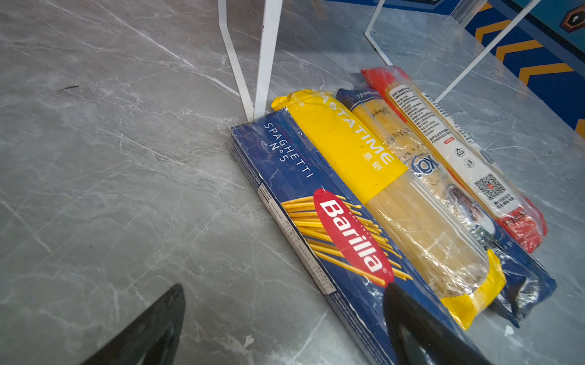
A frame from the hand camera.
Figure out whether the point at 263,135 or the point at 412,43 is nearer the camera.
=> the point at 263,135
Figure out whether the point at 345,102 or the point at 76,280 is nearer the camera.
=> the point at 76,280
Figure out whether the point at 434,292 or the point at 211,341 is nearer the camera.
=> the point at 211,341
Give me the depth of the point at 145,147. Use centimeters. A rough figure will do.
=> about 20 centimeters
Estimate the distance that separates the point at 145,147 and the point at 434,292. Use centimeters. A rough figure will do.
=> about 29 centimeters
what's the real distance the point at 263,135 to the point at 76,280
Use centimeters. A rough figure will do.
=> about 17 centimeters
